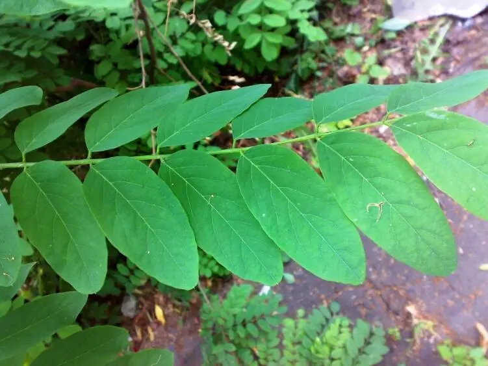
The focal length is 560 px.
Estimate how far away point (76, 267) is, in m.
0.149
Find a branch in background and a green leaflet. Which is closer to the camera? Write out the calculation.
Branch in background: pixel (175, 54), depth ≈ 29.6 cm
Green leaflet: pixel (387, 201), depth ≈ 14.5 cm
Compare the depths: 14.5 < 29.6
Answer: green leaflet
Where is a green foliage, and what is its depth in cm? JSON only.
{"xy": [298, 211], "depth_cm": 14.8}
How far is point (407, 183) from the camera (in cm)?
14.6
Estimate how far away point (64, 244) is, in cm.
14.9
